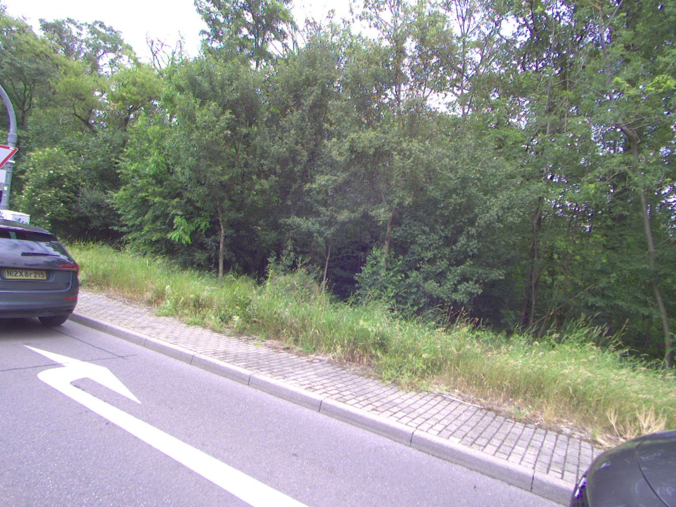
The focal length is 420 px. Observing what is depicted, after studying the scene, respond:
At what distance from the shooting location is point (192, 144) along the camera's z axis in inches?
506

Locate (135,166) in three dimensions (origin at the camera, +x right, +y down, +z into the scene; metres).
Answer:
(-7.19, -2.96, 15.16)

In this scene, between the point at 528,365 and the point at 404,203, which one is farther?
the point at 404,203

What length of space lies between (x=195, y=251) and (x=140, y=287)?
628 cm

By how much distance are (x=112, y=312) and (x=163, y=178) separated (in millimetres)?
9117

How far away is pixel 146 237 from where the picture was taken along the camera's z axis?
1566cm

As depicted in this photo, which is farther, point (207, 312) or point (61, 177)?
point (61, 177)

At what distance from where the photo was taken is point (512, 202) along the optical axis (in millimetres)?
9824

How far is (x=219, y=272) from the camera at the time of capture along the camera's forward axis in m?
15.4

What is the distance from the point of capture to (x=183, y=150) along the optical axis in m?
12.9

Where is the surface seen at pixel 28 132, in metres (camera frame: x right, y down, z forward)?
(-14.87, -5.58, 20.69)

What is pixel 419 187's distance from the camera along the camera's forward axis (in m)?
10.4

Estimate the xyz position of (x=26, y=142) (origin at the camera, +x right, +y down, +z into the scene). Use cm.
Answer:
(-1412, -485, 1951)

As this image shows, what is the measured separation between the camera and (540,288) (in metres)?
14.6

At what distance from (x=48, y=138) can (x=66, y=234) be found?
445 cm

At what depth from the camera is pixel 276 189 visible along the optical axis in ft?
44.1

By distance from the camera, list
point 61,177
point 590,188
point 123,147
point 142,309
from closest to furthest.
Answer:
point 142,309 → point 590,188 → point 61,177 → point 123,147

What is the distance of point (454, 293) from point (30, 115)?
74.1 feet

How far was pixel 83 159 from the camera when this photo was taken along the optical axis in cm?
1912

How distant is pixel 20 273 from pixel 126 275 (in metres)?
3.80

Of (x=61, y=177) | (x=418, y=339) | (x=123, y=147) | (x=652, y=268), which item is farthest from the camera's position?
(x=123, y=147)

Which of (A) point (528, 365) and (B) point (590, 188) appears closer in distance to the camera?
(A) point (528, 365)

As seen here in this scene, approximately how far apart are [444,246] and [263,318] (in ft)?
17.4
